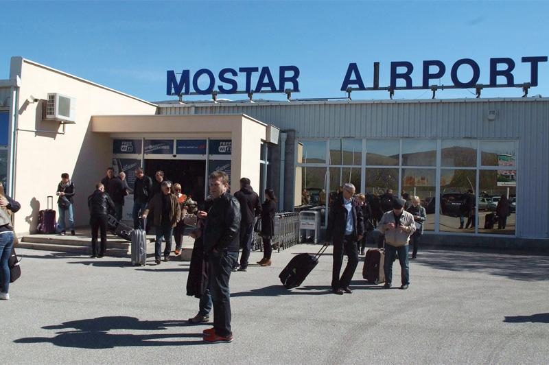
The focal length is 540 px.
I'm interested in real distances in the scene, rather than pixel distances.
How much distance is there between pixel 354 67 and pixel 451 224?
637 centimetres

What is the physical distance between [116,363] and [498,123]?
49.2 ft

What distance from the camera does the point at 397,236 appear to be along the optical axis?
30.3 feet

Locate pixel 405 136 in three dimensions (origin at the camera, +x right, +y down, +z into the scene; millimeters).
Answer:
(4282, -1495, 17609)

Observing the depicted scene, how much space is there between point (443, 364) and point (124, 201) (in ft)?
39.8

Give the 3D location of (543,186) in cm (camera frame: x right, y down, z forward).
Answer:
(822, 14, 1641)

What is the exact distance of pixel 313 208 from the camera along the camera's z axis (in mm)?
18266

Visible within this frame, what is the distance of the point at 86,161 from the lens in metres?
15.8

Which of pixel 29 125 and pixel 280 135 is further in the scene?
pixel 280 135

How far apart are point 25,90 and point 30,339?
948cm

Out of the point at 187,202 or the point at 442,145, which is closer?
the point at 187,202

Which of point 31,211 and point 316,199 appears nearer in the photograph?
point 31,211

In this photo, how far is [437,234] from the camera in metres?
17.2

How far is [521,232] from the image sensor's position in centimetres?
1656

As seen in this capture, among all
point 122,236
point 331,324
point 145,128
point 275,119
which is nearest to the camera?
point 331,324

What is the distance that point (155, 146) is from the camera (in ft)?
53.9

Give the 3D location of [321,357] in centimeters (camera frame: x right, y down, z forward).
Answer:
(47, 176, 540)

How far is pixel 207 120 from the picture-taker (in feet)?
50.6

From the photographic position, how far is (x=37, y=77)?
13.9 meters

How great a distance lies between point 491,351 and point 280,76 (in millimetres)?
15354

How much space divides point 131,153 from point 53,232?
12.2ft

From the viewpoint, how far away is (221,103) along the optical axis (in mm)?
19969

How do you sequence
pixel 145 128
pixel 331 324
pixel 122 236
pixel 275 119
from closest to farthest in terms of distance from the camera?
pixel 331 324, pixel 122 236, pixel 145 128, pixel 275 119
